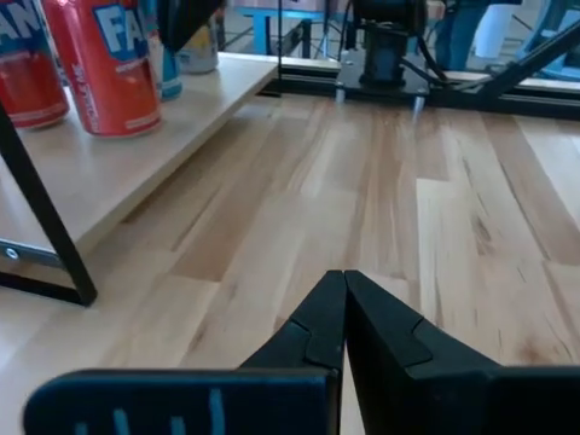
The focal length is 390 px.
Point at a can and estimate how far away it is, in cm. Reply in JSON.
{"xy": [96, 25], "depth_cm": 27.7}
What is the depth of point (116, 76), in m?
0.30
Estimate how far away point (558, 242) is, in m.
0.31
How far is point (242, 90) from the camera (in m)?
0.44
